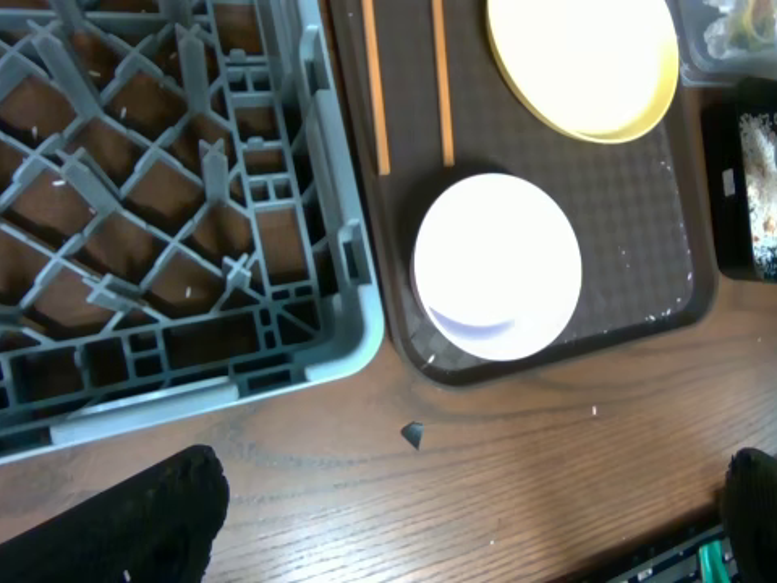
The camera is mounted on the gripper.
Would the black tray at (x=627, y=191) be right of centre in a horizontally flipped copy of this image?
no

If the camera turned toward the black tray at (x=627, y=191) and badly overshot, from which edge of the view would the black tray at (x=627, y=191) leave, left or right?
left

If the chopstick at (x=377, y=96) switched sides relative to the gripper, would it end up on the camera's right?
yes

